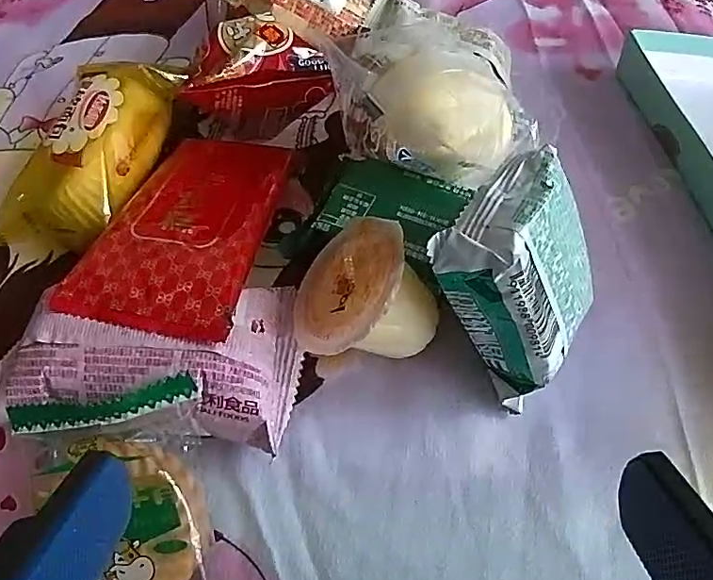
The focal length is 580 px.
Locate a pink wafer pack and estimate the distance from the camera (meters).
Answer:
[158,373], 0.160 meters

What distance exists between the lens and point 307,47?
237 mm

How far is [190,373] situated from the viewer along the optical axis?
16.1 cm

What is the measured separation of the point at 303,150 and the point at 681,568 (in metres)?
0.23

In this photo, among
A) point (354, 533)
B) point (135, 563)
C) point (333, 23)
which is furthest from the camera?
point (333, 23)

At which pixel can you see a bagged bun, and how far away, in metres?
(439, 110), 0.192 metres

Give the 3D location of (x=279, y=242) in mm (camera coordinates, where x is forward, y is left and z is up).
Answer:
(222, 30, 18)

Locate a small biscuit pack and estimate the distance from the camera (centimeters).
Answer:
[161,521], 14.6 centimeters

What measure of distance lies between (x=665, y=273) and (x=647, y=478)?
148 millimetres

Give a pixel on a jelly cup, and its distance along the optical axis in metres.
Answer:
(355, 290), 0.179 metres

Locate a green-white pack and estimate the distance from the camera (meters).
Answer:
(520, 284), 0.154 meters

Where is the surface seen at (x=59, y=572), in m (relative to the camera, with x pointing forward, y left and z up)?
(0.076, 0.048, -0.045)

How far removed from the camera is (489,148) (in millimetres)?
208

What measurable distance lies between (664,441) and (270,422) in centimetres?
13.5

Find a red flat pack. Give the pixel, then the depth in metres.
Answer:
[177,241], 0.187 metres

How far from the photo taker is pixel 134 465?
5.85 inches

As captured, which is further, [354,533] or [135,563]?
[354,533]

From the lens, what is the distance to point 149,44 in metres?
0.29

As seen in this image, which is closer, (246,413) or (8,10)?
(246,413)

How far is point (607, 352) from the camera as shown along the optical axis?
0.651ft

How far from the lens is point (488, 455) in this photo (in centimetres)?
17.9

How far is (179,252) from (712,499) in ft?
0.66

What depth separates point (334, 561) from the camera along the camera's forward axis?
0.529ft
